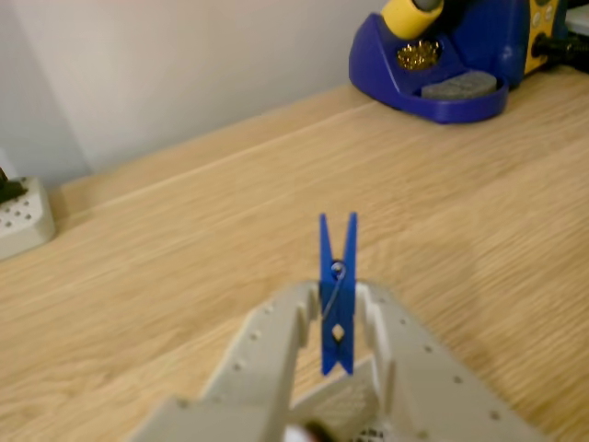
From where the camera is, is the surface at [219, 288] the more distant one compared to the surface at [243, 222]? True or false? -> false
Would the white perforated block at [23, 215] be farther from the viewpoint than the surface at [114, 336]? True or false? -> true
What's the distance to the surface at [492, 280] from the camera position? -> 20.3 cm, roughly.
Work out how far the surface at [421, 303] is from the camera's viewpoint. -> 20.1 cm or so.
